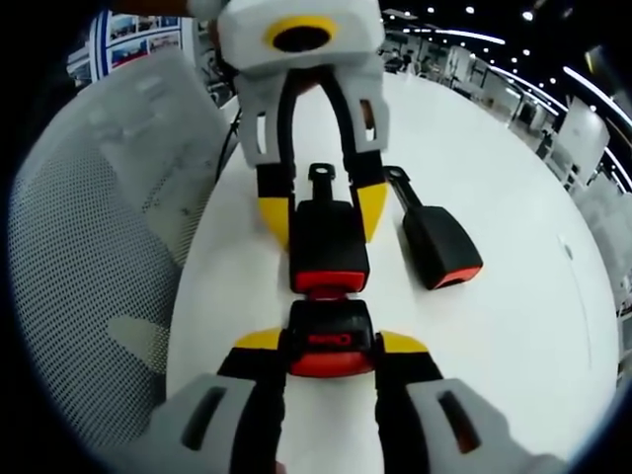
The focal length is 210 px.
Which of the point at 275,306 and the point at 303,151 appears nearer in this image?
the point at 275,306

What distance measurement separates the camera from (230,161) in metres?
0.24

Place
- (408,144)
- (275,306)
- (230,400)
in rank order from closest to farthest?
(230,400) → (275,306) → (408,144)

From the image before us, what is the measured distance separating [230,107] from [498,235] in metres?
0.71

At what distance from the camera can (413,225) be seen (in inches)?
6.45

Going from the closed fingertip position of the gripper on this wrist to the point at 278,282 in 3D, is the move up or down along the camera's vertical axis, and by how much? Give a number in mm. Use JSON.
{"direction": "up", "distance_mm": 31}

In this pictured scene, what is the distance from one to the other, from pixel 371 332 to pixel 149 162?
24.5cm

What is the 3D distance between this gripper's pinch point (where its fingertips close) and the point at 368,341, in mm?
30

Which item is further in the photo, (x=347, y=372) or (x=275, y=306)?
(x=275, y=306)

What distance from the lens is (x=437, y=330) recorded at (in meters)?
0.13

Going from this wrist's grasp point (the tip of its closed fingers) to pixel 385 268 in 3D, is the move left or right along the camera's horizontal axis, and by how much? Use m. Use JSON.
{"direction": "right", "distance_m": 0.047}

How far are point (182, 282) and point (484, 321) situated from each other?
261 mm

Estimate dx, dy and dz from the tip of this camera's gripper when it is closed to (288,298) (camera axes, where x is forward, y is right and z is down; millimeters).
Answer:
(18, -27, -21)

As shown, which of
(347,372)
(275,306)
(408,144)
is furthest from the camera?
(408,144)

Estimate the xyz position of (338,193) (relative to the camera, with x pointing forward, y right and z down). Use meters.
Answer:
(0.208, 0.017, -0.049)

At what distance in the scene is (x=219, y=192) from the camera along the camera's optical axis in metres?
0.20

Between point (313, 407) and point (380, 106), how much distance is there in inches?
7.60

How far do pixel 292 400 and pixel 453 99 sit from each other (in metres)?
1.23

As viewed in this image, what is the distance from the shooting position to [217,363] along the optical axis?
0.11m

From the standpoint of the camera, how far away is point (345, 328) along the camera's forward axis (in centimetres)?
10.8

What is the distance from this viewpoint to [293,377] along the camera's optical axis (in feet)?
0.37

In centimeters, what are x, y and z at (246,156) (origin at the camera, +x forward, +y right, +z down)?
(12.1, -4.9, -5.5)

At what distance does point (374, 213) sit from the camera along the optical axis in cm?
14.4

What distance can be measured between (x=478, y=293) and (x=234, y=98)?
0.76 metres

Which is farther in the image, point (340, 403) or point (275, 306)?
point (275, 306)

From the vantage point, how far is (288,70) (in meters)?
0.09

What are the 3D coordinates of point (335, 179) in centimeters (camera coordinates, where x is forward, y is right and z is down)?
(21.9, 1.5, -6.7)
